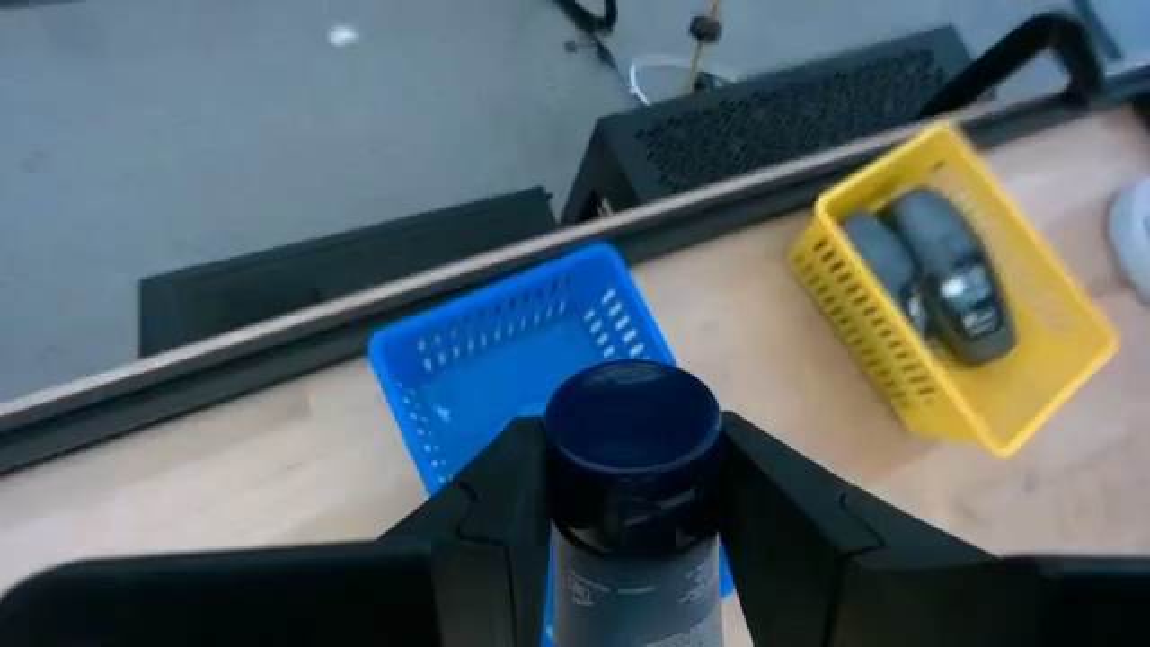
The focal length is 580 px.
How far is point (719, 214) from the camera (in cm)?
32.6
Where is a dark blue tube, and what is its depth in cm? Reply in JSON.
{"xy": [629, 477], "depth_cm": 8.0}
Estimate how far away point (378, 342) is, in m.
0.227
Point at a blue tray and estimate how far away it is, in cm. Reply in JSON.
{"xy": [469, 367], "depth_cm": 28.3}
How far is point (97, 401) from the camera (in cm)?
23.8
